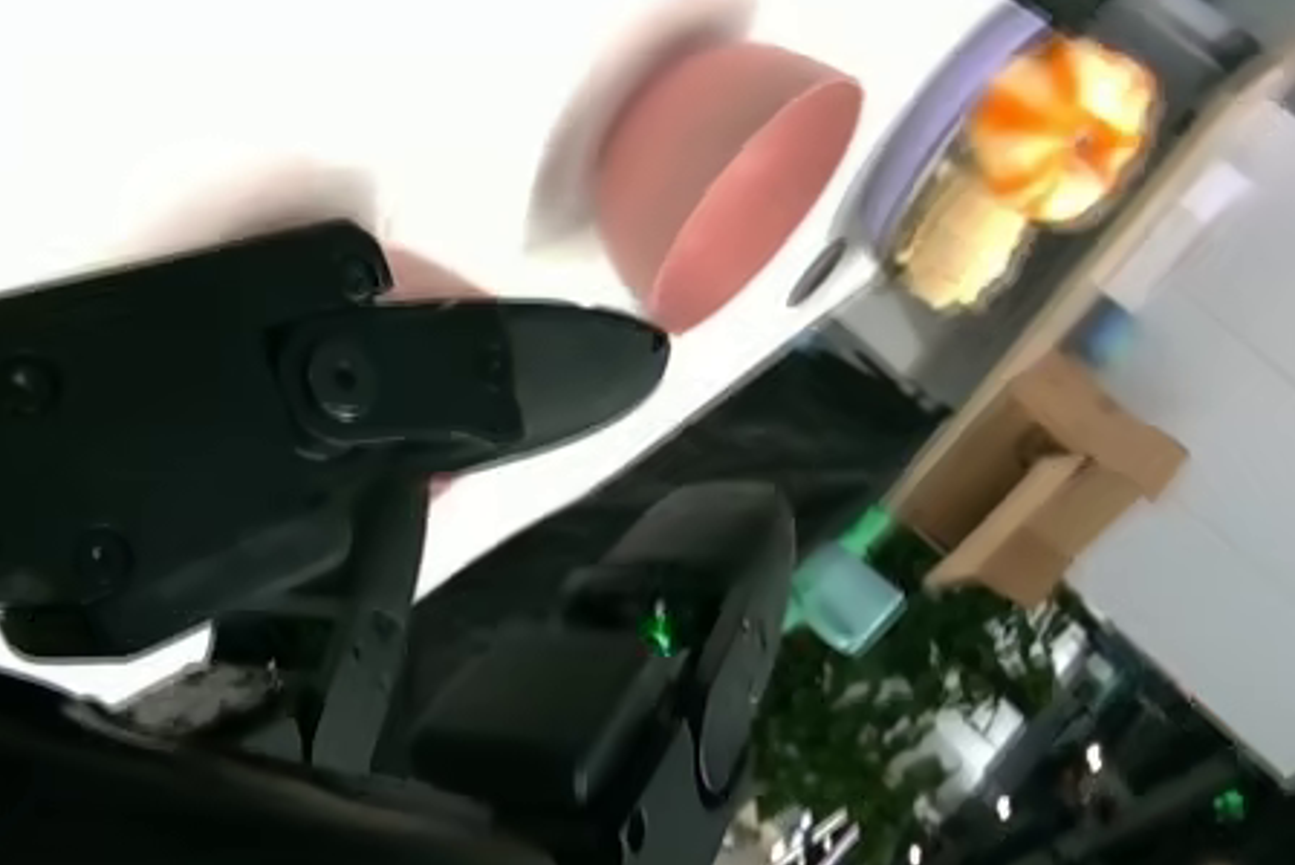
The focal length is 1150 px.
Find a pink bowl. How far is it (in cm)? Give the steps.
Pixel: (726, 146)
Endpoints: (624, 277), (801, 55)
Size in pixels = sqrt((801 - 624)^2 + (277 - 55)^2) = 284 px
True size ≈ 9.5 cm
Distance from the camera = focal length * true size / size in pixels = 1150 * 9.5 / 284 = 38.5 cm
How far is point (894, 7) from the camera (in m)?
0.541
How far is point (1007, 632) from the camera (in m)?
3.732
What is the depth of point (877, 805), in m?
3.744
